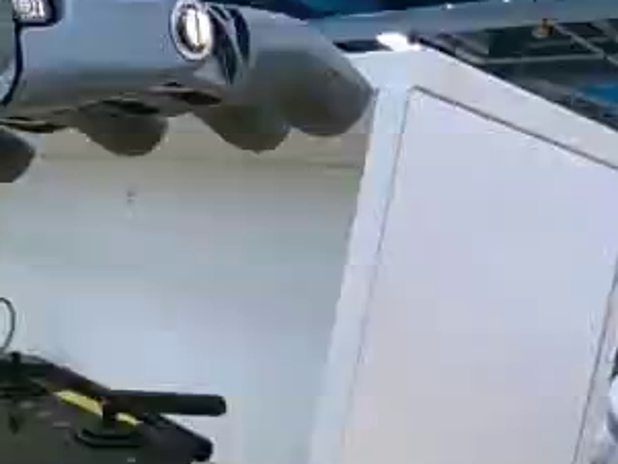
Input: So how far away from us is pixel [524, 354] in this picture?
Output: 0.416 meters
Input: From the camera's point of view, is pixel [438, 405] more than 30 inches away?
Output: Nope
